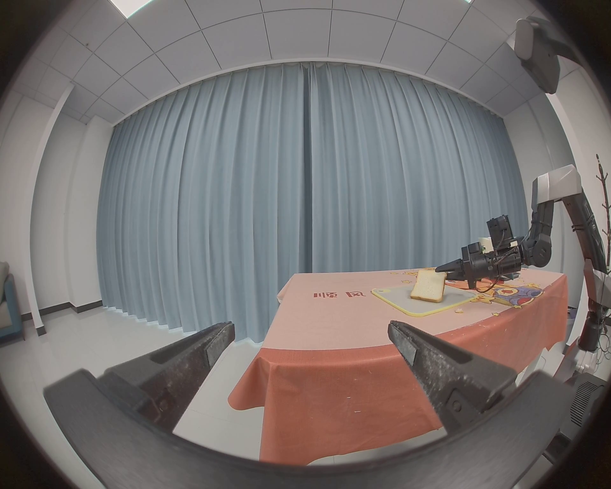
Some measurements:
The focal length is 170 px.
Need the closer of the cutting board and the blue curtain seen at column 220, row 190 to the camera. the cutting board
